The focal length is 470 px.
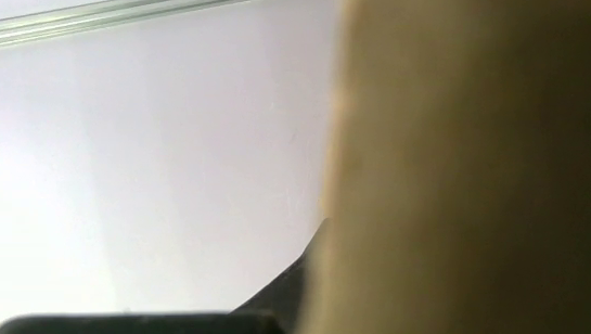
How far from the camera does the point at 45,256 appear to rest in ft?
2.557

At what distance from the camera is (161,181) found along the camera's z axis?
79.6cm

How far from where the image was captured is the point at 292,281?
0.095 metres

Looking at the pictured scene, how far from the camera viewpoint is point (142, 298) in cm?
76.1

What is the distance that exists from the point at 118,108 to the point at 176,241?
24.6 centimetres

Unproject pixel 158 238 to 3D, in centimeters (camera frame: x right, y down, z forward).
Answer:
(-21.8, 11.6, 77.9)

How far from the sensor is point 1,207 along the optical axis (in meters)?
0.797

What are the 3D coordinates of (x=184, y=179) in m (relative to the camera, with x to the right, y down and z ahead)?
(-0.180, 0.021, 0.795)

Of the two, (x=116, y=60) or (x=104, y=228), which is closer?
(x=104, y=228)

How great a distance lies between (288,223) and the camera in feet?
2.542

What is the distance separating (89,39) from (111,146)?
0.196 meters

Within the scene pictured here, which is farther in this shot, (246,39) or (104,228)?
(246,39)

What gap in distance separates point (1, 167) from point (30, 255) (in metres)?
0.154

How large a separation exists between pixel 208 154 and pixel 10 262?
0.352 m

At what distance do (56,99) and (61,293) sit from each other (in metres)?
0.320

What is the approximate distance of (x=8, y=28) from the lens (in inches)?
32.93

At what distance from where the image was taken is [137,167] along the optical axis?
802 millimetres

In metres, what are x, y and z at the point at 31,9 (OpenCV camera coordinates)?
(-0.434, -0.262, 0.825)

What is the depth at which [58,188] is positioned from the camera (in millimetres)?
800

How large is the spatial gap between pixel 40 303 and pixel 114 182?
0.708ft

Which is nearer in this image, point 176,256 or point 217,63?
point 176,256
